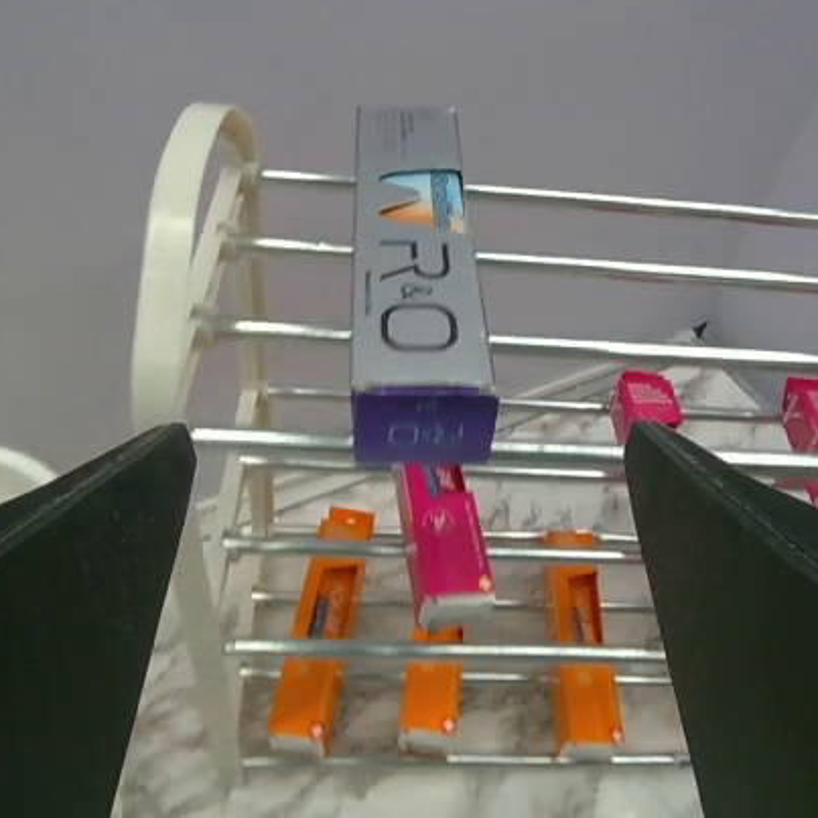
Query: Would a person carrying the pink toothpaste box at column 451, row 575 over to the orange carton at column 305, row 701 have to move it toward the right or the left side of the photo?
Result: left
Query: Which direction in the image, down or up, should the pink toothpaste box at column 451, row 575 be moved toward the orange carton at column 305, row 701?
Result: down
